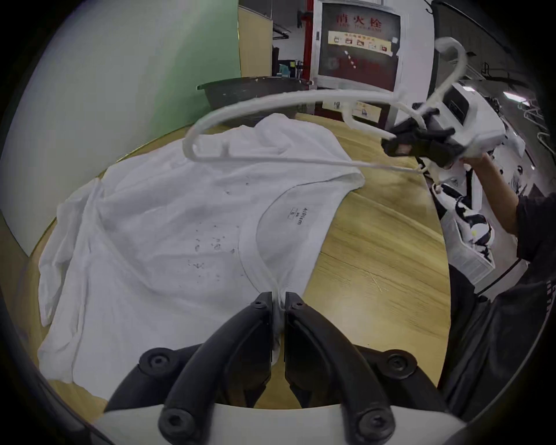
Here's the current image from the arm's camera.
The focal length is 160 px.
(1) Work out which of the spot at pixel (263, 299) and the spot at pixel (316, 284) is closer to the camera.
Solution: The spot at pixel (263, 299)
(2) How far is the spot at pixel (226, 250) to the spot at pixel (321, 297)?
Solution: 8.9 centimetres
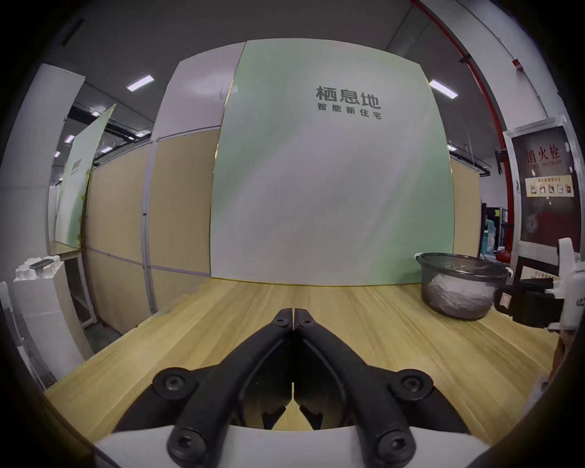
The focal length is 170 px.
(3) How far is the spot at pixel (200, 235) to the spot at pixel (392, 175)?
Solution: 84.3 centimetres
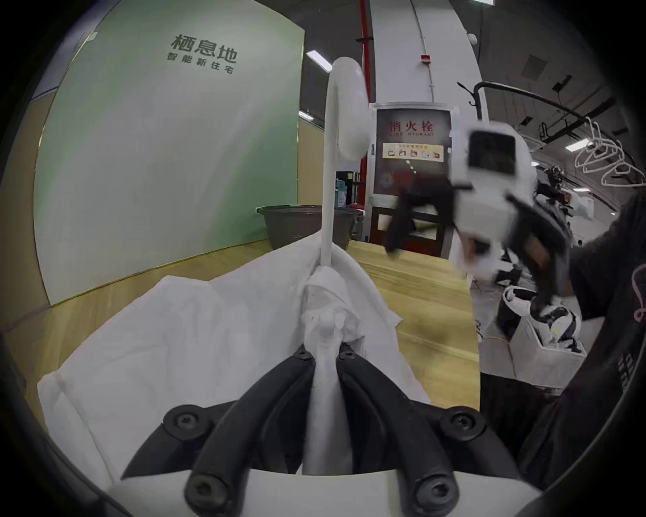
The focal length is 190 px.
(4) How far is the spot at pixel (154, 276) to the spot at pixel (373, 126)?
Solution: 158.4 centimetres
